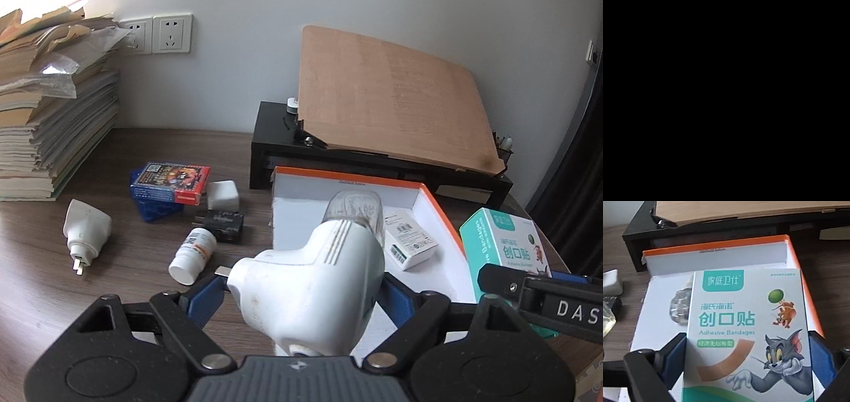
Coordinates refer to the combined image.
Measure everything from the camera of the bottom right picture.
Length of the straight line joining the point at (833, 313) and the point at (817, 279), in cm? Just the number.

7.0

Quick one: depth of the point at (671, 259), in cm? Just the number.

40.9

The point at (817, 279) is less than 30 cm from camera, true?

no

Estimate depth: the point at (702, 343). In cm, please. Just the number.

13.1

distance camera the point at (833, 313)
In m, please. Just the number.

0.325

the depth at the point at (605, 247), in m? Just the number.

0.538

